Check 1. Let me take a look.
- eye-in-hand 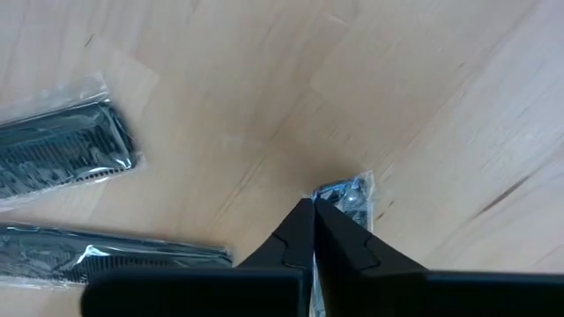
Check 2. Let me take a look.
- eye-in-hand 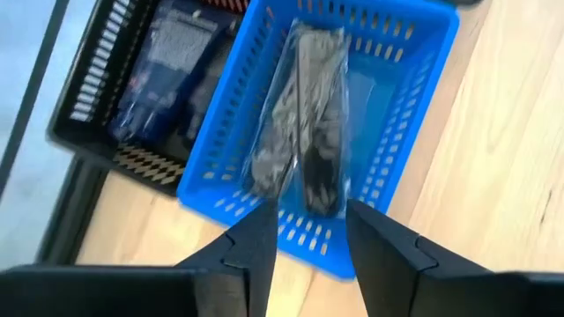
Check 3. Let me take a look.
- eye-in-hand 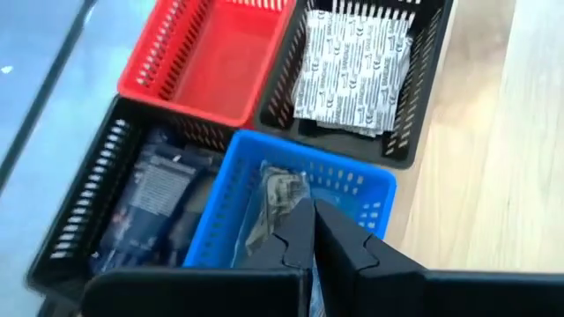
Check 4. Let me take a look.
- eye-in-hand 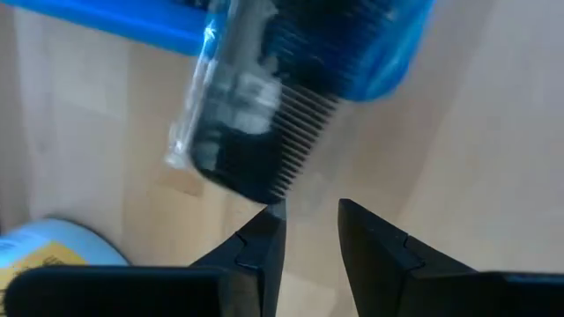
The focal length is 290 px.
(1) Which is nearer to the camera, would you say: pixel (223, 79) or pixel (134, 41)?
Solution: Pixel (223, 79).
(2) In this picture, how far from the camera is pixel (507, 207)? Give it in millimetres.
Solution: 113 mm.
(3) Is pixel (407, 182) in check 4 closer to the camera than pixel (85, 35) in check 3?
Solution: Yes.
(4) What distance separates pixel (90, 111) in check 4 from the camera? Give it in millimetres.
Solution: 147 mm.
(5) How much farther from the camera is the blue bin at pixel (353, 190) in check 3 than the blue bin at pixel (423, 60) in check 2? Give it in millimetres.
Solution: 54 mm.
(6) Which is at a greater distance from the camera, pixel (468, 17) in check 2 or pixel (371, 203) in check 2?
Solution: Pixel (468, 17) in check 2.
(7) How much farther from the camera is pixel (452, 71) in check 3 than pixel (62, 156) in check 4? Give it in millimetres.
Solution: 88 mm.
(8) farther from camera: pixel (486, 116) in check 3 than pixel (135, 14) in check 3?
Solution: No.
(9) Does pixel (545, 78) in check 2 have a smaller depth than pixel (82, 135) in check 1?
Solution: No.
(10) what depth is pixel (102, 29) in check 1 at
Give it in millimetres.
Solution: 98 mm.
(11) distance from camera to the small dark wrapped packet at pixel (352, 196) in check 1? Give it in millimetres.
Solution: 120 mm.
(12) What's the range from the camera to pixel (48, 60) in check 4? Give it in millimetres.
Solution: 144 mm.
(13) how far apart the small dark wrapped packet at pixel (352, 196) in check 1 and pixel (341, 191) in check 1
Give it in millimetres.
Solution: 5 mm.
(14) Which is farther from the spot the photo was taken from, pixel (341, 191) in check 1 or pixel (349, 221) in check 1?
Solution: Pixel (341, 191) in check 1.
